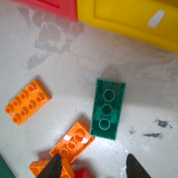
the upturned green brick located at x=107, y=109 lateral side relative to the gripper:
Right.
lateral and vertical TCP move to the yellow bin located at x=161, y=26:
5.5 cm right, then 9.6 cm up.
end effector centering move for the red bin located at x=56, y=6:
3.2 cm left, then 11.2 cm up.
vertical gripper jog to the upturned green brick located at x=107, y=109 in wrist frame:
1.9 cm up.
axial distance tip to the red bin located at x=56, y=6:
6.7 cm.
